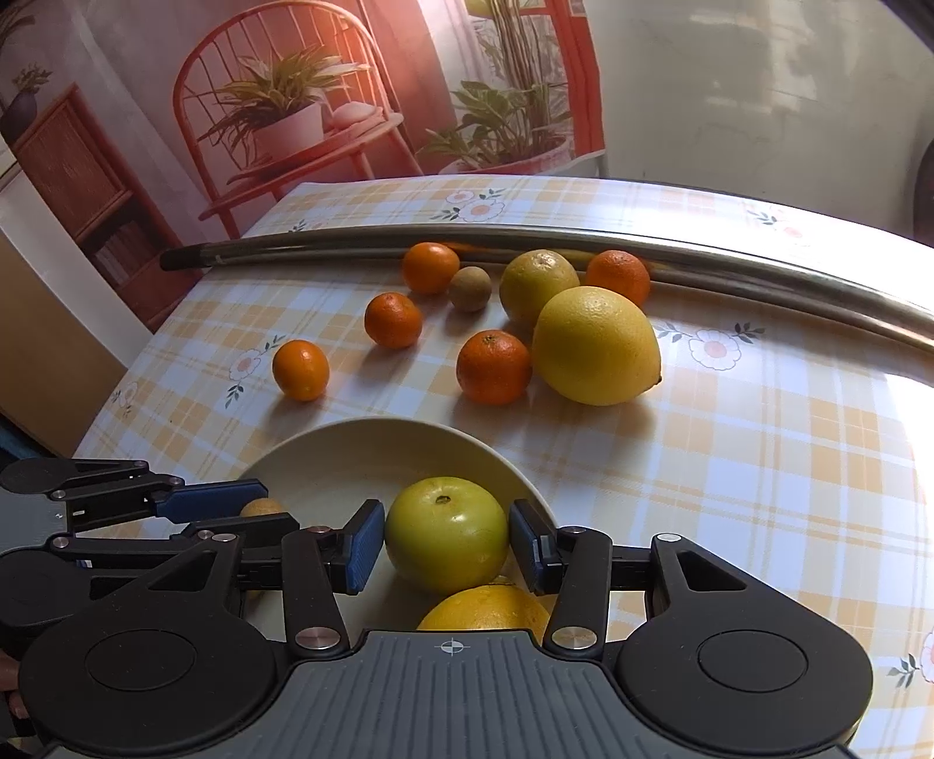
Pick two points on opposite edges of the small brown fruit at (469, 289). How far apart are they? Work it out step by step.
True span ≈ 2.9 cm
Edges: (469, 266), (469, 312)
Span in pixels = 312 − 266 = 46 px
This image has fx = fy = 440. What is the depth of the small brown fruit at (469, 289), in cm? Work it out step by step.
Distance from the camera = focal length × true span / span in pixels = 440 × 2.9 / 46 = 27.7 cm
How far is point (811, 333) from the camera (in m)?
0.190
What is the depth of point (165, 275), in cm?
78.2
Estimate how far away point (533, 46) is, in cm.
68.7
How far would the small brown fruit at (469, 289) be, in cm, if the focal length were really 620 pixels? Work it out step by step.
Distance from the camera = focal length × true span / span in pixels = 620 × 2.9 / 46 = 39.1 cm
